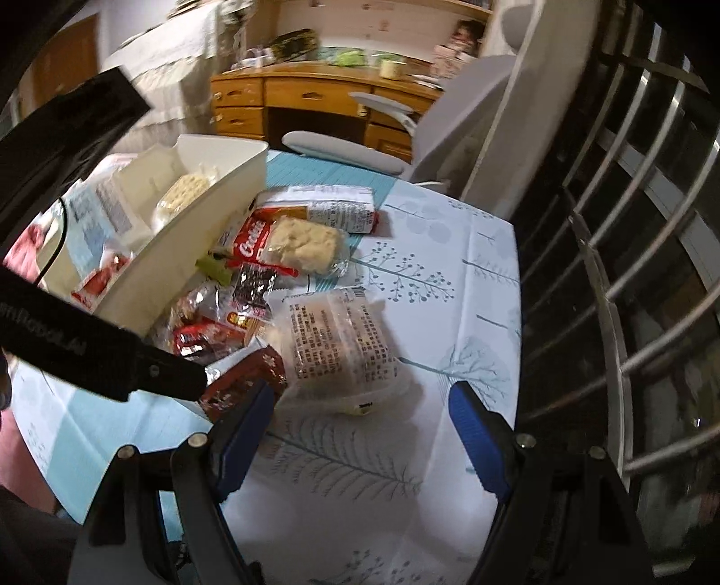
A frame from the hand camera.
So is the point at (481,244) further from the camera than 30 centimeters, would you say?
yep
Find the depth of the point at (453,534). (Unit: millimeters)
168 millimeters or so.
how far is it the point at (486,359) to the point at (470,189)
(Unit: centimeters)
About 36.1 centimeters, straight-line.
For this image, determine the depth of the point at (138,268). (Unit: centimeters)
Maybe 18.3 centimeters.
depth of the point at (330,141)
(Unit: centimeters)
Somewhere near 43.3 centimeters.
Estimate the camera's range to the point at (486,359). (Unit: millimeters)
Maybe 264 millimeters.
